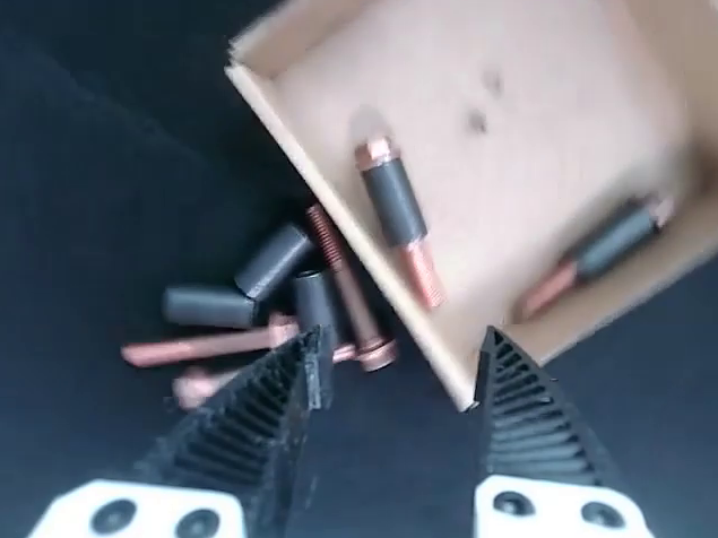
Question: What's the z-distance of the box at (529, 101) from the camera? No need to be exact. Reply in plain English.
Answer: Looks like 23 cm.

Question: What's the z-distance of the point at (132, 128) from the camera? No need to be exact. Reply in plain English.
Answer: 22 cm.

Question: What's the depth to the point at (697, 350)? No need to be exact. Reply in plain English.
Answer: 25 cm.

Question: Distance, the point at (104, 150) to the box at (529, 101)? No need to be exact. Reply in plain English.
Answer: My estimate is 19 cm.

